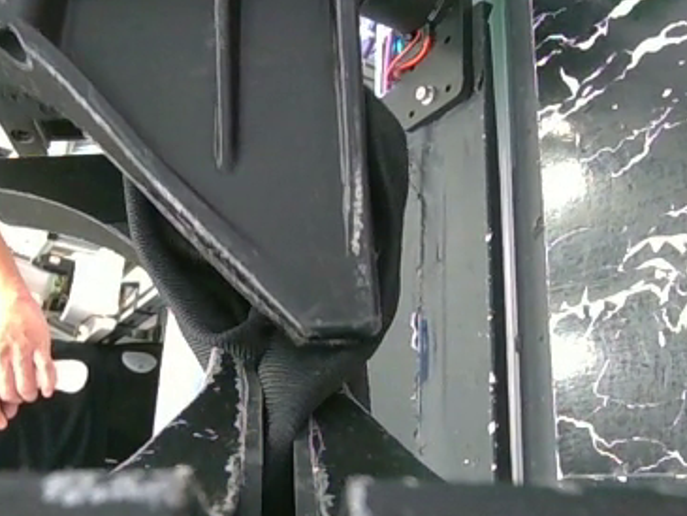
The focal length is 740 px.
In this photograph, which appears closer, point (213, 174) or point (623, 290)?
point (213, 174)

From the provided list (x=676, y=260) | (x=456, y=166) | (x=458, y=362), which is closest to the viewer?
(x=676, y=260)

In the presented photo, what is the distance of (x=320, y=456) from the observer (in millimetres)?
87

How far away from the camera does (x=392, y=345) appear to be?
1.669 ft

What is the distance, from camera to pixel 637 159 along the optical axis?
14.79 inches

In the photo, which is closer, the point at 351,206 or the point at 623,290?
the point at 351,206

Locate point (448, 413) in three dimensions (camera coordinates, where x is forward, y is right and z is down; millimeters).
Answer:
(445, 62, 92)

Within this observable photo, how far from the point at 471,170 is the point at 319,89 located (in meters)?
0.370

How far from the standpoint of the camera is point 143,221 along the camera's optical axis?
0.127 meters

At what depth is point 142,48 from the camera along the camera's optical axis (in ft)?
0.413

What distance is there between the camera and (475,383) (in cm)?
43.3

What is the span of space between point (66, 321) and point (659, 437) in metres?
0.933

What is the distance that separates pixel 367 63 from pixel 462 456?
0.339 meters

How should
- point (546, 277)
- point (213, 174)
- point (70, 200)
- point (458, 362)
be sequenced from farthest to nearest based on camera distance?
point (458, 362), point (546, 277), point (70, 200), point (213, 174)

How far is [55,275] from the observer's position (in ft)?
3.516

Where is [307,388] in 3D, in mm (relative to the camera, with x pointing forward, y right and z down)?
(101, -5, 18)

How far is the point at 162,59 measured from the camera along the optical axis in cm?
12.5

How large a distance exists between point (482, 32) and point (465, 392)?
24.1 cm

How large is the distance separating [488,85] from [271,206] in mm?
405

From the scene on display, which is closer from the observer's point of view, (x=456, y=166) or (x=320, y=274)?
(x=320, y=274)

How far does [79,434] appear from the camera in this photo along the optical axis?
1009mm

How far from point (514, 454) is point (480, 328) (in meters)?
0.076

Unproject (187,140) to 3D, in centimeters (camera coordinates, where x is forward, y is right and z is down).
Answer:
(11.7, -2.5, -1.9)
